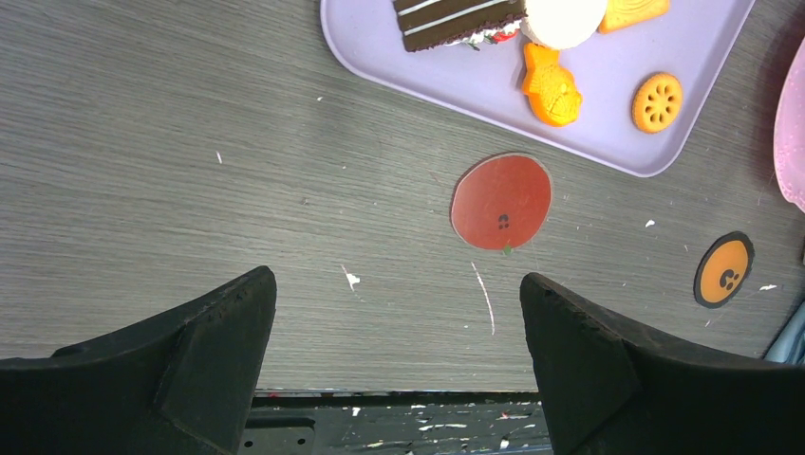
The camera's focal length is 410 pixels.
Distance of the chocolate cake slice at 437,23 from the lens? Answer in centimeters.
23.6

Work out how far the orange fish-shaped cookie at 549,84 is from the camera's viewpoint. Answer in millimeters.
273

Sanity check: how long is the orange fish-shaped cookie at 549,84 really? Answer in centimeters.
6.1

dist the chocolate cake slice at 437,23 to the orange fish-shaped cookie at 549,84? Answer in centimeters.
8.9

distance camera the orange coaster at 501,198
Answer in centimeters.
31.5

